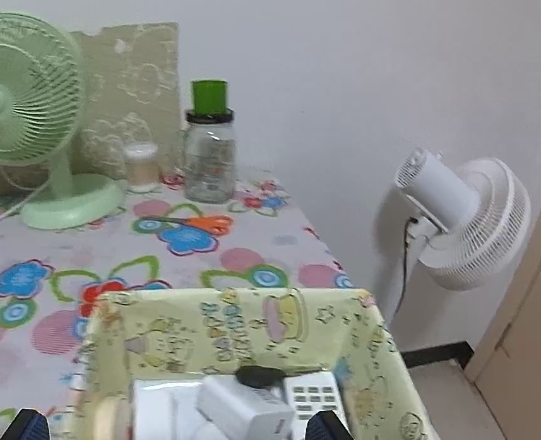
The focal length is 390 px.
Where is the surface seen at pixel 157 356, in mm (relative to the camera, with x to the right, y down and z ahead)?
(-82, 101, 265)

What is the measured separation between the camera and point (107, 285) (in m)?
0.400

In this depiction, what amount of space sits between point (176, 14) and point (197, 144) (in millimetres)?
244

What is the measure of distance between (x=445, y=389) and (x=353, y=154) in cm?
94.3

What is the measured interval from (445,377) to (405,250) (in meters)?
0.808

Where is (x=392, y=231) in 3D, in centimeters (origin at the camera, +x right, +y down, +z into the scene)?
(29.9, 1.6, 92.4)

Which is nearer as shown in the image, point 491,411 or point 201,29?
point 201,29

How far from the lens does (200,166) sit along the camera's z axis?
573mm

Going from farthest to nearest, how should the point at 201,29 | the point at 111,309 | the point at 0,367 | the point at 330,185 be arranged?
the point at 330,185
the point at 201,29
the point at 0,367
the point at 111,309

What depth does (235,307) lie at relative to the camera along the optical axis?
0.855 feet

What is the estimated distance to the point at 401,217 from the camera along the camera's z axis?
0.912m

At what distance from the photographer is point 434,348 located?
126.7 centimetres

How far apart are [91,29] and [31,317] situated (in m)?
0.478

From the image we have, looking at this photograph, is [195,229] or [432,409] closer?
[195,229]

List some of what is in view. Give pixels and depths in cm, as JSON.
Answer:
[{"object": "small cup", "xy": [142, 167], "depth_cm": 60.8}, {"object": "green desk fan", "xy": [17, 114], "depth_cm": 38.3}, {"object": "white charger block", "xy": [246, 413], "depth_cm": 21.8}, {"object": "white remote", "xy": [312, 395], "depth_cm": 26.9}, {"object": "small black disc", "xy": [257, 375], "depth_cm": 26.8}, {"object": "white fan", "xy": [466, 221], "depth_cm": 68.6}]

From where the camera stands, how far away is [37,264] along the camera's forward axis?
42.4 centimetres

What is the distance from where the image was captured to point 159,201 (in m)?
0.593

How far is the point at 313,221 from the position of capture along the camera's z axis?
2.774 ft
